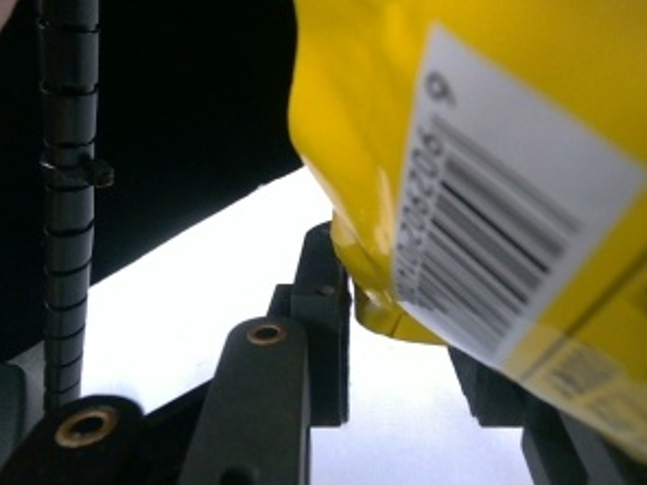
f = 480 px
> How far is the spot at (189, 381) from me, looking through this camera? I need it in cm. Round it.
27 cm
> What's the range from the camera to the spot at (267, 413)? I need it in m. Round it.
0.06 m
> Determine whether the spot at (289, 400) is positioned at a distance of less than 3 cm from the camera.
nope
